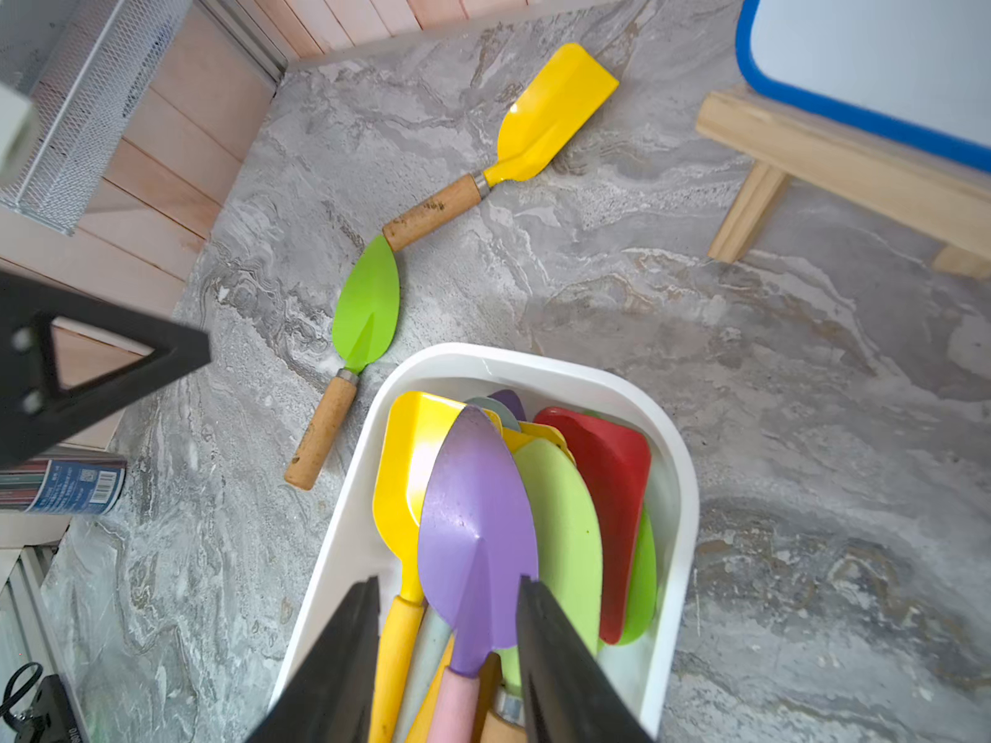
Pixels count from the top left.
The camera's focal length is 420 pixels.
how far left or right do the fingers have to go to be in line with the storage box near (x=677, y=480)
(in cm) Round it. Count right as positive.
8
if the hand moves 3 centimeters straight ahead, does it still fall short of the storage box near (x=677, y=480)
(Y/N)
Y
